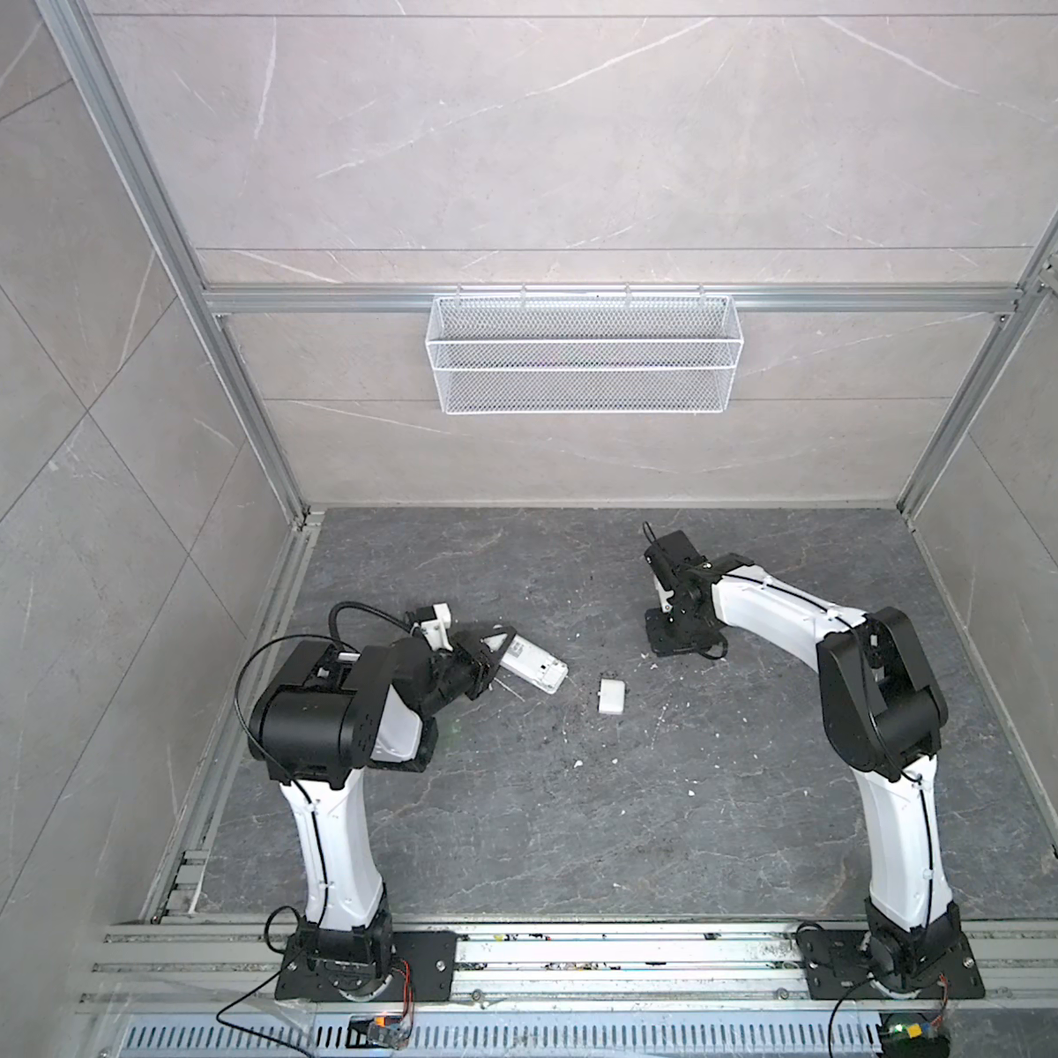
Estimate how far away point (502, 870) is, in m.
0.82
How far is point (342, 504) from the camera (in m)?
1.25
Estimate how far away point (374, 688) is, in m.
0.58
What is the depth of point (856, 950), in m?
0.76
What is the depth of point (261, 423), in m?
1.09
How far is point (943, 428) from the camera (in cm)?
111.7
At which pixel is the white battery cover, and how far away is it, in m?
(610, 698), 0.970 m
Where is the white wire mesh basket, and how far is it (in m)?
(555, 364), 0.955 m
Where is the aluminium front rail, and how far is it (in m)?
(1027, 967), 0.764 m
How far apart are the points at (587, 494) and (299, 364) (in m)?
0.55
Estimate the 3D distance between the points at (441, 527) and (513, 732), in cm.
43.9
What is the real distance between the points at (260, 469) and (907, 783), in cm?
109.4
